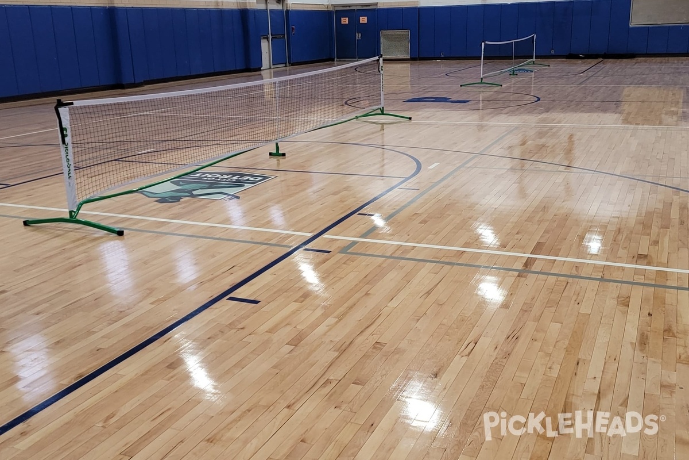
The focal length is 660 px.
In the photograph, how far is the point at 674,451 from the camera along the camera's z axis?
3039 millimetres

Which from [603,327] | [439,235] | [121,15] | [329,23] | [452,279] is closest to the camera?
[603,327]

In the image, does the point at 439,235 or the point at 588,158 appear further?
the point at 588,158

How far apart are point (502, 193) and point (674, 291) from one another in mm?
2994

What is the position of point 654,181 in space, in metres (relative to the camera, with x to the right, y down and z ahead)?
(3.71, -0.57, 7.92)

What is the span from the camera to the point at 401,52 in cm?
3183

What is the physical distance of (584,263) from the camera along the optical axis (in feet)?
17.8

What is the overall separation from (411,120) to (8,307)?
973 cm

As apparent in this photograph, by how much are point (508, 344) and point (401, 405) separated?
98 centimetres

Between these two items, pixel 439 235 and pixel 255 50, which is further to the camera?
pixel 255 50

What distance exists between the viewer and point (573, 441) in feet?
10.3

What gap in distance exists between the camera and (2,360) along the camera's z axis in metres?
4.06

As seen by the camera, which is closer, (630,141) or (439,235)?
(439,235)

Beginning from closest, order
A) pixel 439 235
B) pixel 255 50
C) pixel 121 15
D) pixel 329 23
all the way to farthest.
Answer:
1. pixel 439 235
2. pixel 121 15
3. pixel 255 50
4. pixel 329 23

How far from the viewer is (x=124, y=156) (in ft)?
33.9

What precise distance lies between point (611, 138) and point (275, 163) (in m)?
5.49

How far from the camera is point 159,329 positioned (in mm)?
4434

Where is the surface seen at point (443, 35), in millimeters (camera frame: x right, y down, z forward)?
(4524, -8878, 30234)

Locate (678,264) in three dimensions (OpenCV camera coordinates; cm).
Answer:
(269, 27, 533)

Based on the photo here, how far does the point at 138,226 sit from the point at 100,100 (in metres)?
1.30

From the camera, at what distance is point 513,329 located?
14.2 ft

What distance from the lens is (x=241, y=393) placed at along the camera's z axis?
144 inches

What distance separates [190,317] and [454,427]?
2123 mm
